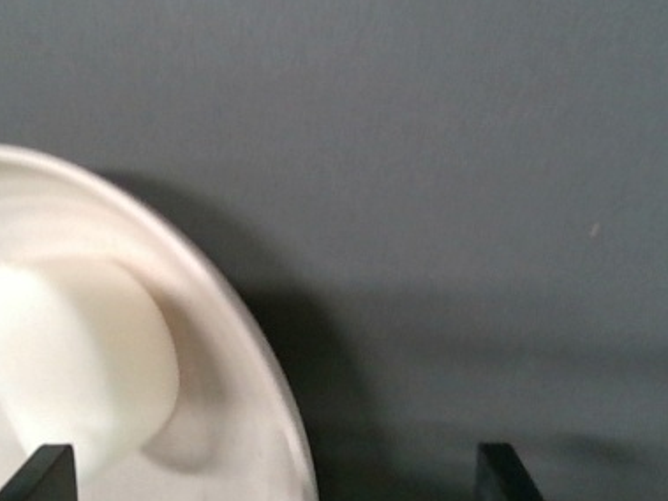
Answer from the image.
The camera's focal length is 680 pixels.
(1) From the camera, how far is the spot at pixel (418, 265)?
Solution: 17.5cm
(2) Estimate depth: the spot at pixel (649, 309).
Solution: 15.9cm
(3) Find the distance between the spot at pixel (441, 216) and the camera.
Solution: 17.0cm
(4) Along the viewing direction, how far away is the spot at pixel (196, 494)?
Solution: 20.4cm
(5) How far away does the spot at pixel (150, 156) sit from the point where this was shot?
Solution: 19.6cm
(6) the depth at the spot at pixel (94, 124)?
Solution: 20.1cm
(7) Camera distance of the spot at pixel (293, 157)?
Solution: 18.1cm
